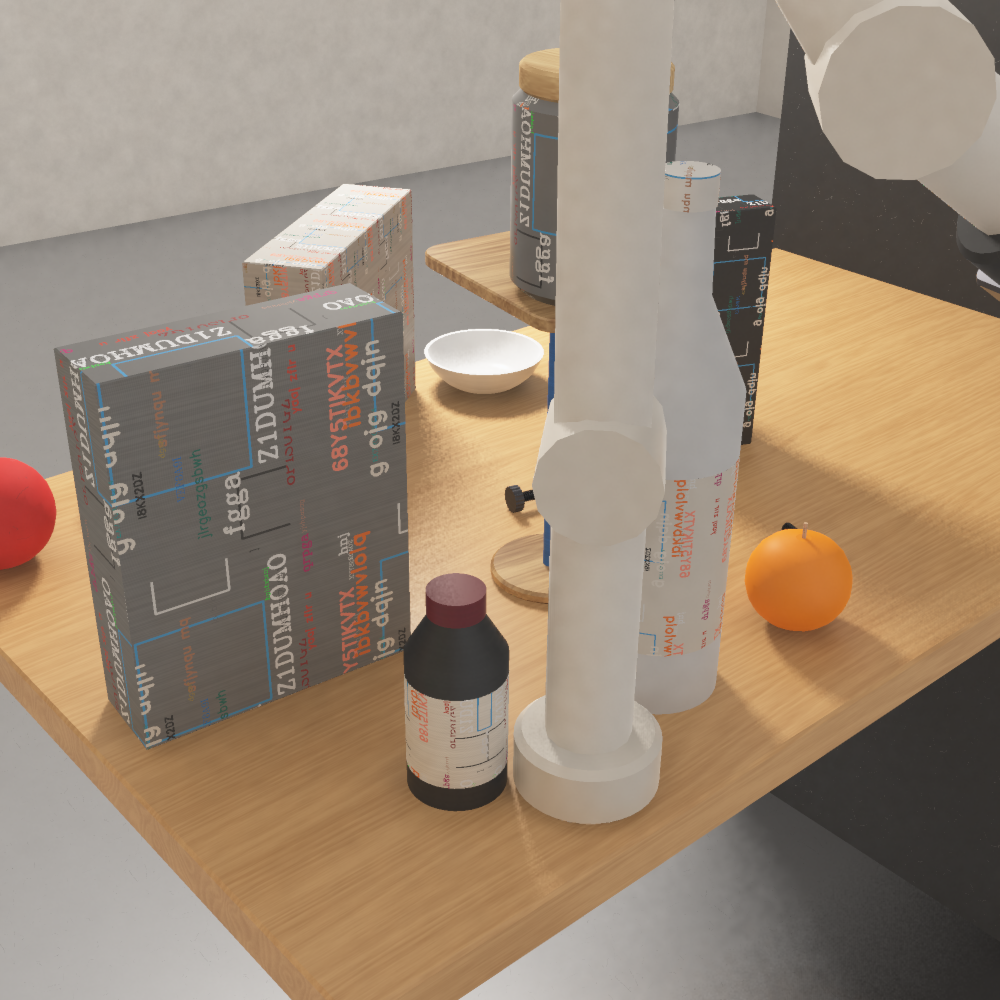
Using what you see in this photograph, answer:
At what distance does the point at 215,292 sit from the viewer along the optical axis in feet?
11.19

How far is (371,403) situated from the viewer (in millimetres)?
745

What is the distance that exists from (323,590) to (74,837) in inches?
43.00

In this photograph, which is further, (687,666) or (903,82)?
(687,666)

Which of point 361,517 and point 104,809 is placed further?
point 104,809

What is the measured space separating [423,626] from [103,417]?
183 millimetres

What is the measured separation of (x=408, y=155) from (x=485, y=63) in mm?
386

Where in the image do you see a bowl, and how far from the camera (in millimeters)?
(484, 359), 1211 millimeters

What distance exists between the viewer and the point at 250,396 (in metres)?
0.70

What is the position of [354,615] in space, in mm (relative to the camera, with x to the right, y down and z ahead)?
(-84, 67, 799)

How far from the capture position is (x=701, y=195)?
2.178 ft

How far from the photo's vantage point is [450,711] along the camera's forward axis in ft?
2.23

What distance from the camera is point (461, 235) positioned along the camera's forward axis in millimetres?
3826

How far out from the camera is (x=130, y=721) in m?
0.76

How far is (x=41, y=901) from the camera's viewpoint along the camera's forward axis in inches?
63.73

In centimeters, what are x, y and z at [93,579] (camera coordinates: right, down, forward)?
(-21.9, 4.3, 74.4)

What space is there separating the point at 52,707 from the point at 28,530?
0.485ft

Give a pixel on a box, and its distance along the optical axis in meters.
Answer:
[241, 503], 0.722 meters

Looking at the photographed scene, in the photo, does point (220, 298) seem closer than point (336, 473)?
No
